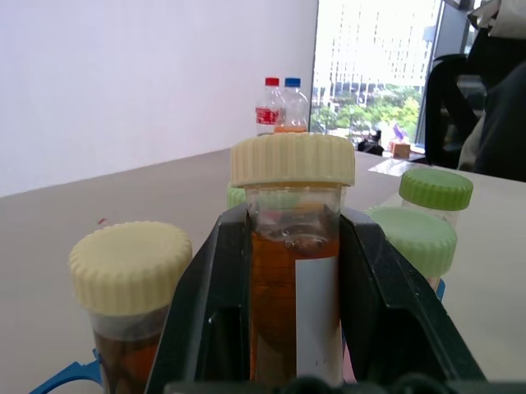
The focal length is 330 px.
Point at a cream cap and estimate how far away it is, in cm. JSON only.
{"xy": [128, 266], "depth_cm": 8.6}
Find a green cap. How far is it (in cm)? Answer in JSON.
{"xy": [436, 189], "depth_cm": 15.6}
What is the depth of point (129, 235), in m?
0.098
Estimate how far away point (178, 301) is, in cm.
7.8
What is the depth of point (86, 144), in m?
0.541
